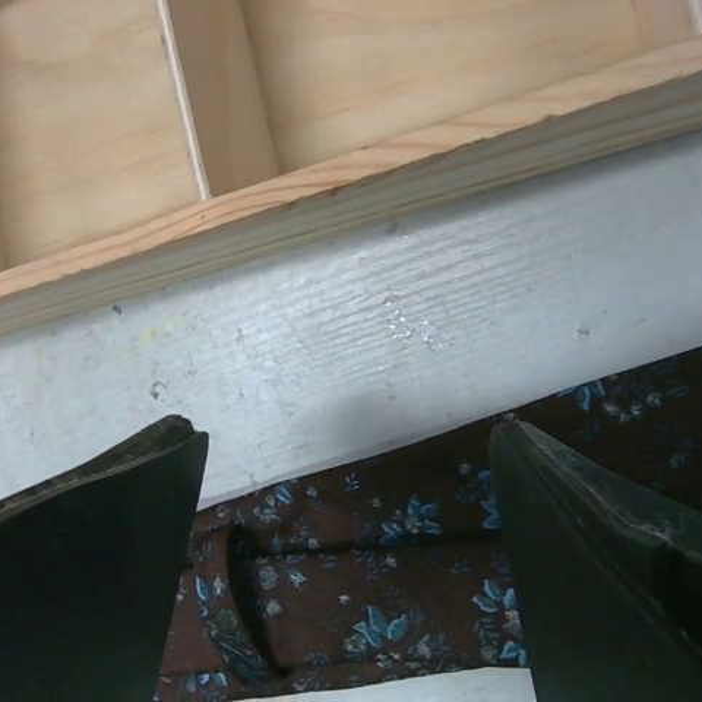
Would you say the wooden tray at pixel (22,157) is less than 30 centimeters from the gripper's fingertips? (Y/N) Y
